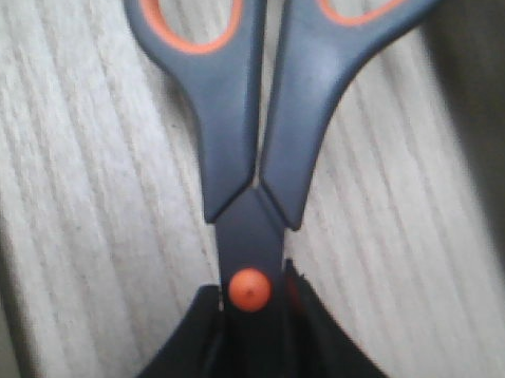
To center the orange pivot on the tool axis, the gripper moves 2 millimetres left and 16 millimetres up.
To center the scissors on the tool axis, the gripper moves 6 millimetres left and 48 millimetres up.
